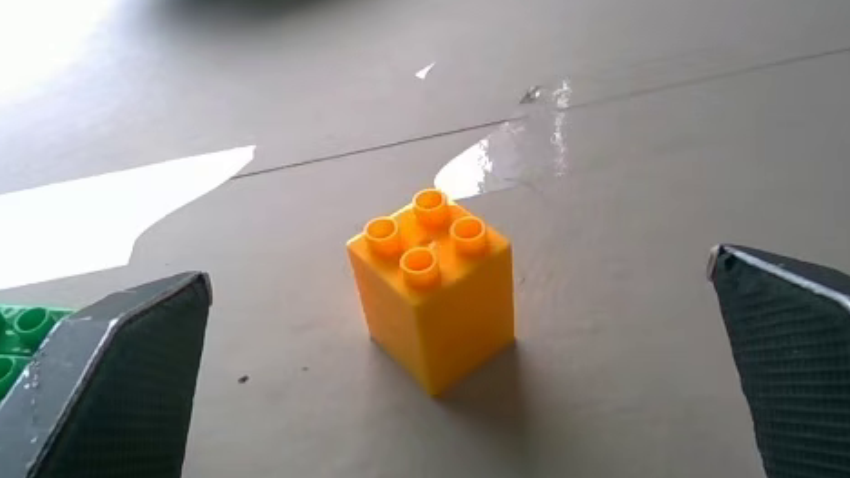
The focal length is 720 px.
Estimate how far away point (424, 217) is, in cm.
18.9
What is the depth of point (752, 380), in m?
0.09
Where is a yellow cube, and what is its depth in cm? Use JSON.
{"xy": [433, 286], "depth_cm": 17.6}
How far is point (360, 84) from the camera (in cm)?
33.6
